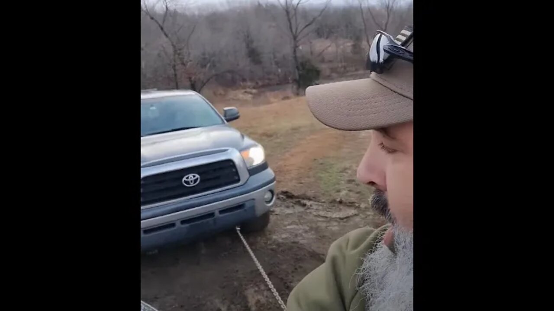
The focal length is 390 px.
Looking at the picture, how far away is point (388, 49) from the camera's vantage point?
0.51m

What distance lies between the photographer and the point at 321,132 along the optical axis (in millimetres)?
2576

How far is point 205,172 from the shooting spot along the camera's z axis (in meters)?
1.79

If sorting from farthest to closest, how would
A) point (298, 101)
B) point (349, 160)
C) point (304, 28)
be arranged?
1. point (349, 160)
2. point (298, 101)
3. point (304, 28)

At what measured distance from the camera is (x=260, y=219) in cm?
199

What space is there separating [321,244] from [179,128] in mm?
1000

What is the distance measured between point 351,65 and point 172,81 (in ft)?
6.31

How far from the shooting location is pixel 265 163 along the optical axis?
2.11 metres

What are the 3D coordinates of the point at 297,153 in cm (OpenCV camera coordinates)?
(16, -2, 307)

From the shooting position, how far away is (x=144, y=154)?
1709mm

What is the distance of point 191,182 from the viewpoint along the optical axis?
1.73m

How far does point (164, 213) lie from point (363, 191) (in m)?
1.29

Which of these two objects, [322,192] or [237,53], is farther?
[322,192]

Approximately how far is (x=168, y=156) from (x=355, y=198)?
1.25 metres

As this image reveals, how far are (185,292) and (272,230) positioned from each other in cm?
63

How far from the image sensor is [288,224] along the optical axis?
7.57 feet

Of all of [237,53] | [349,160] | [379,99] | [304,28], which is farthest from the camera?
[349,160]

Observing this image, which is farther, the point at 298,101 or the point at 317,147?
the point at 317,147

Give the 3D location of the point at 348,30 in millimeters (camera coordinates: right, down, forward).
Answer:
(168, -294, 917)

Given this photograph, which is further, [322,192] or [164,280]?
[322,192]

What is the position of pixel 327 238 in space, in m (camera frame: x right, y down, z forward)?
(0.26, 0.44, 2.04)

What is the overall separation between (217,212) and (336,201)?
1.11 meters

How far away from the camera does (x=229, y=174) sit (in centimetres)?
187
